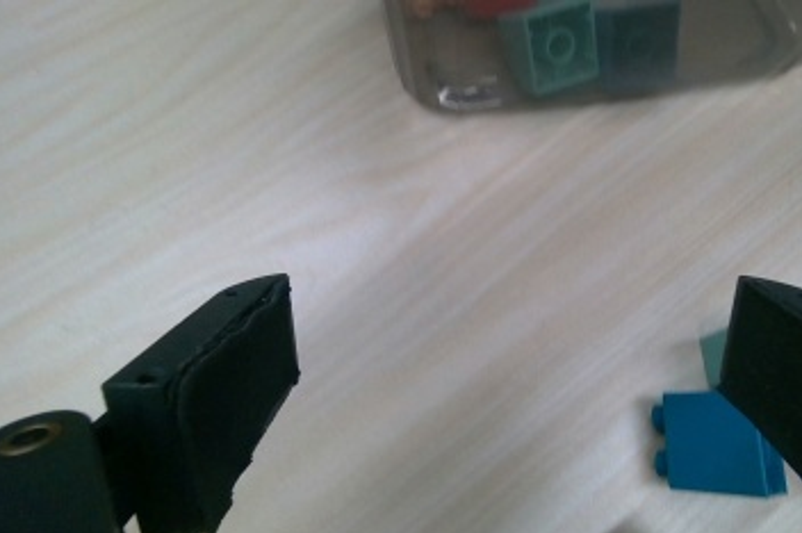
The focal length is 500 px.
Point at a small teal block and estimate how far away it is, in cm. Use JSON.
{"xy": [547, 30], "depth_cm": 18.2}
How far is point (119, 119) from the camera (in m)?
0.219
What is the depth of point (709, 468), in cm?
15.8
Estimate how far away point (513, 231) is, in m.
0.206
